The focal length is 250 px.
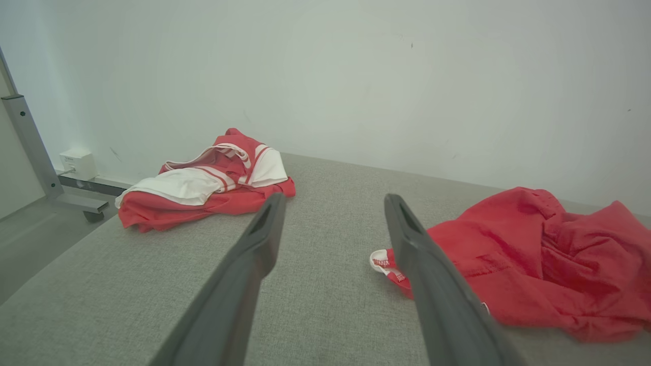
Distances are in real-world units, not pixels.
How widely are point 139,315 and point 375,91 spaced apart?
2.014 feet

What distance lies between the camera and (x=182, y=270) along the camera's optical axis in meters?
0.246

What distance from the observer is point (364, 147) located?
67.9 centimetres

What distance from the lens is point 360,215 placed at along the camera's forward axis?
33.8 centimetres

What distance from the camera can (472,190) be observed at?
1.498 ft

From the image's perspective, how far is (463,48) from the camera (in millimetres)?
551

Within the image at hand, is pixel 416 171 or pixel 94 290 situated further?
pixel 416 171

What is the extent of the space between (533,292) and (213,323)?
27.1 centimetres

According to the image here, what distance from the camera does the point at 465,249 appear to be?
27.6 cm

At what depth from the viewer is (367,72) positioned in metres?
0.599

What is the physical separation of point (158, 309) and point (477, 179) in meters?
0.748

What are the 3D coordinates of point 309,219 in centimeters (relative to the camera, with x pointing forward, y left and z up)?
(32.1, 2.1, -3.6)

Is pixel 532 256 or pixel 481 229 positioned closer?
pixel 532 256

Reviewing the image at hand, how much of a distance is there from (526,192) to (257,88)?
61.8cm

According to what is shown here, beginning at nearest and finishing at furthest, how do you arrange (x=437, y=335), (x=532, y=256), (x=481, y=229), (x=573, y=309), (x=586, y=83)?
(x=437, y=335)
(x=573, y=309)
(x=532, y=256)
(x=481, y=229)
(x=586, y=83)

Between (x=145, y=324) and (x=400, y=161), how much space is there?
634 mm

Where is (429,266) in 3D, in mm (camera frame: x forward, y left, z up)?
(72, -31, -22)

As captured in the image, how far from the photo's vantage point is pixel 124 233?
0.288 metres

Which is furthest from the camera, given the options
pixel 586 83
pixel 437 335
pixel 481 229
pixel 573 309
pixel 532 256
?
pixel 586 83

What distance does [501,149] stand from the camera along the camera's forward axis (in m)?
0.637

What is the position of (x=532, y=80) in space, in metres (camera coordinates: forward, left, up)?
(0.560, -0.486, 0.261)

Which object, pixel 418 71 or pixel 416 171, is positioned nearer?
pixel 418 71

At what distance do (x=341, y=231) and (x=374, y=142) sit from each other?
16.62 inches
